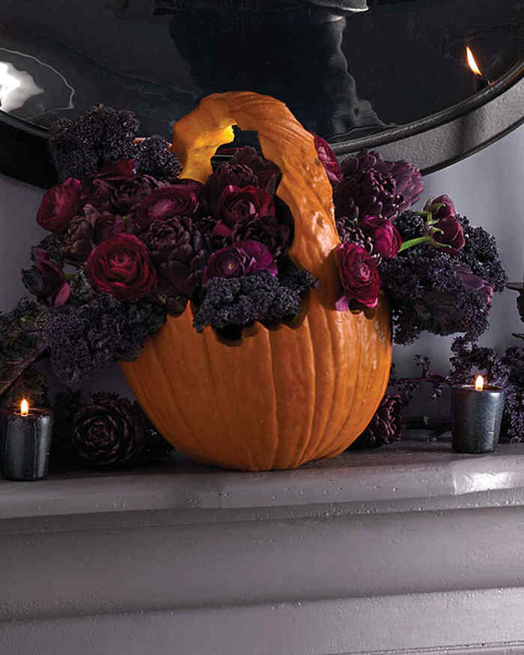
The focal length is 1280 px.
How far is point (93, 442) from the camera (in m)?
1.227
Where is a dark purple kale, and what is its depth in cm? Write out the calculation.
Location: (253, 300)
Endpoints: (195, 315), (316, 284)
Size in the image = sqrt((316 - 195)**2 + (315 - 284)**2) = 125 px
Actual size ~ 10.9 cm
Distance from the camera = focal length * actual size / size in the image = 1280 * 10.9 / 125 = 111.6 cm
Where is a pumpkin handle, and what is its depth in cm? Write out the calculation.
Location: (277, 150)
Endpoints: (206, 97), (335, 292)
Size in the image = sqrt((335 - 206)**2 + (292 - 97)**2) = 234 px
Actual size ~ 21.5 cm
Distance from the camera = focal length * actual size / size in the image = 1280 * 21.5 / 234 = 117.6 cm
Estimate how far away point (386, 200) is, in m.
1.235
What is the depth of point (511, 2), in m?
1.459
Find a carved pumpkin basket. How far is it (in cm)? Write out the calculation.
Location: (268, 364)
Endpoints: (265, 469), (268, 98)
Size in the image = sqrt((268 - 265)**2 + (469 - 98)**2) = 371 px
Actual size ~ 33.8 cm
Distance from the camera = focal length * actual size / size in the image = 1280 * 33.8 / 371 = 116.6 cm
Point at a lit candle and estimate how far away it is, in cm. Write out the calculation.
Location: (476, 417)
Endpoints: (471, 452), (480, 375)
Size in the image = sqrt((480 - 471)**2 + (452 - 375)**2) = 78 px
Actual size ~ 7.7 cm
Distance from the camera = focal length * actual size / size in the image = 1280 * 7.7 / 78 = 126.4 cm
